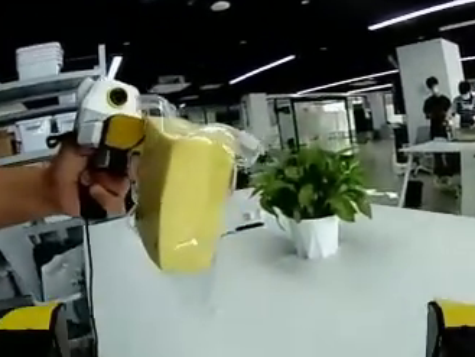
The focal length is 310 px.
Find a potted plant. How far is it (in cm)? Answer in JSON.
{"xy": [311, 187], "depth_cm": 75.1}
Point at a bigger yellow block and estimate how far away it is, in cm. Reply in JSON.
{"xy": [189, 161], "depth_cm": 15.4}
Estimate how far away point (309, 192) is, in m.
0.740
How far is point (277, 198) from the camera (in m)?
0.859
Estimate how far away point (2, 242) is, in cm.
97.2
